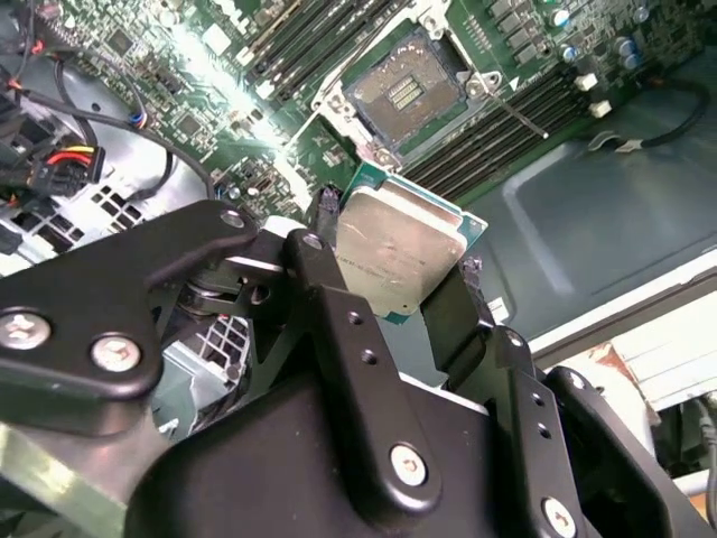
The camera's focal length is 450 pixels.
Distance from the spot at pixel (574, 367) to the spot at pixel (428, 183), in inches?
roughly 9.8 inches
Distance from the spot at pixel (89, 21) to the spot at pixel (210, 400), in inches?
roughly 10.0 inches
Distance from the spot at pixel (350, 365) to the spot at pixel (235, 186), in inches?
roughly 10.4 inches
The spot at pixel (308, 433) vs the spot at pixel (428, 183): is the first one nearer the camera?
yes
In this image, is the spot at pixel (210, 400) over 6 inches away from the camera?
yes
